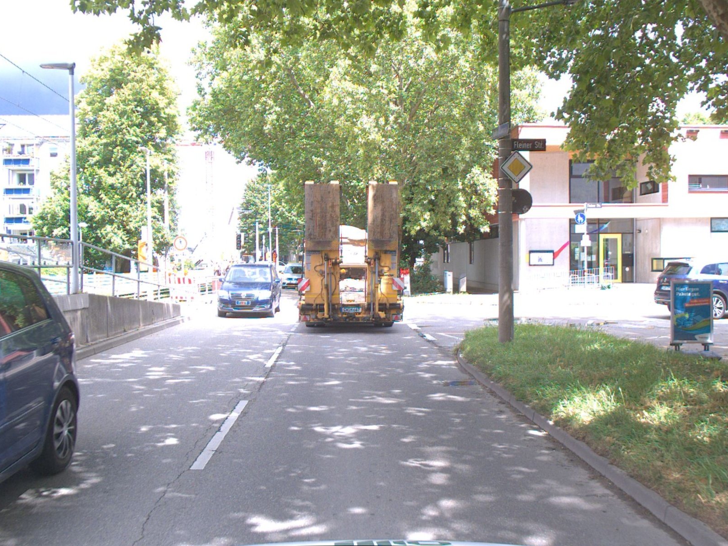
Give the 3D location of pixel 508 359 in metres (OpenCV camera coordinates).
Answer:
(1.99, 1.15, 10.21)

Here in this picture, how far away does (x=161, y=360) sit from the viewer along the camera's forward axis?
1219 cm

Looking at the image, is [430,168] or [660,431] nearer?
[660,431]

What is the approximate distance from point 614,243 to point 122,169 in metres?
36.1

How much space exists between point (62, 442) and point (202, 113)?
37.0 m

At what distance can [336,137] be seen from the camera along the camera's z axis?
3892 cm

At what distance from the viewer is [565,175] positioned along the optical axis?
130 feet

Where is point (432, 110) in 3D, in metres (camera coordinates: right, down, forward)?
(3.21, -7.34, 34.79)

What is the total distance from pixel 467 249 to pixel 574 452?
47650 mm

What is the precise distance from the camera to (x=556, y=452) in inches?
248

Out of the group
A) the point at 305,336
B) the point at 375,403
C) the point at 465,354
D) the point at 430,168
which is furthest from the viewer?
the point at 430,168

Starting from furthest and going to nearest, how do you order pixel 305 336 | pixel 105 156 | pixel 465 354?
pixel 105 156, pixel 305 336, pixel 465 354

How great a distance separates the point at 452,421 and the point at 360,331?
1098 centimetres

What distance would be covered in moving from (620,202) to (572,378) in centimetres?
3541

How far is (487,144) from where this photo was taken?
37.4 metres

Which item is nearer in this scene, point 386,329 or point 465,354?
point 465,354

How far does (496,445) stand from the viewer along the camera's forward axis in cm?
656

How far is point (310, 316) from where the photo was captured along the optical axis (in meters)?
17.5

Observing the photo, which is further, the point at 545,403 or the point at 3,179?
the point at 3,179

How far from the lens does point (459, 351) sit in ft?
44.0

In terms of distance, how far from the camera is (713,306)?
11398 mm

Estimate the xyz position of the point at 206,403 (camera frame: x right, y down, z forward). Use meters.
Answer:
(-1.80, 1.42, 8.39)

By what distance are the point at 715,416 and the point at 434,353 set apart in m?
7.62
